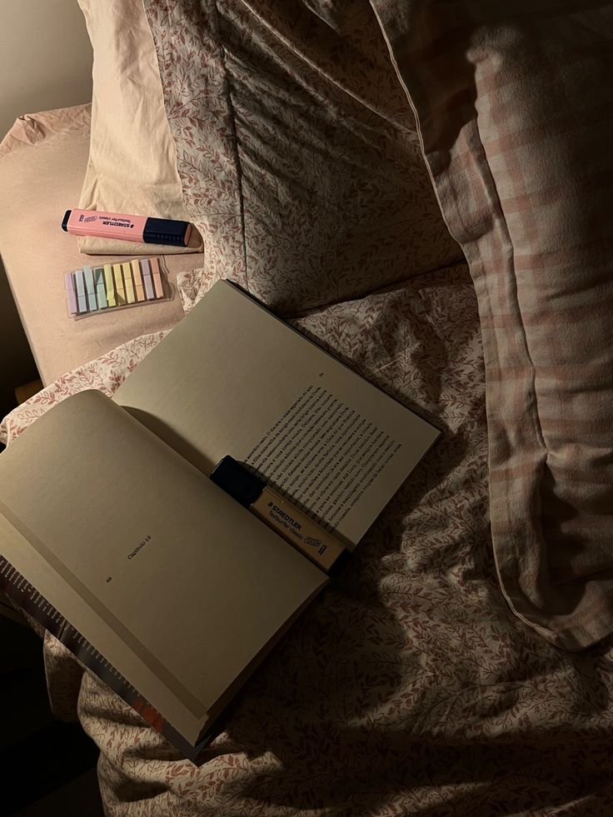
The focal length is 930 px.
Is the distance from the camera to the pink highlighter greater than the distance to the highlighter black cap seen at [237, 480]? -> Yep
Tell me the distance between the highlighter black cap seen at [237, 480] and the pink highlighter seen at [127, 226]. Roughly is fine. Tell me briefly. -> Somewhere around 337 mm.
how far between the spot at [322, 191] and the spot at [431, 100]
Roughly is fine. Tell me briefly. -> Estimated: 124 mm.
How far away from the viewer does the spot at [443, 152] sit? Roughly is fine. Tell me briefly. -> The spot at [443, 152] sits about 730 mm away.
